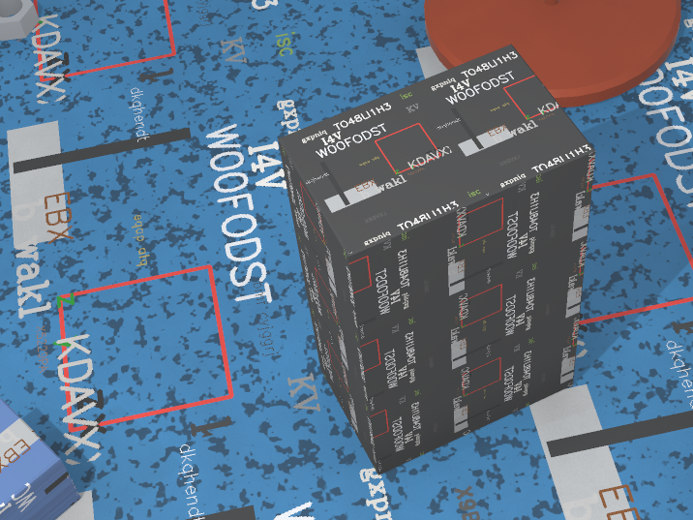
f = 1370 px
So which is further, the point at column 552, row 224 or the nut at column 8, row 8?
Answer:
the nut at column 8, row 8
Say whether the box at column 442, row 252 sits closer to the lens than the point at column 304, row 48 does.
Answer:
yep
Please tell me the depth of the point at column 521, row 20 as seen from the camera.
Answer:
approx. 74.8 cm
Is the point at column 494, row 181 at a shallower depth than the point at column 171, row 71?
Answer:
yep
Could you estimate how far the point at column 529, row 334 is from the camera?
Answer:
approx. 57.4 cm
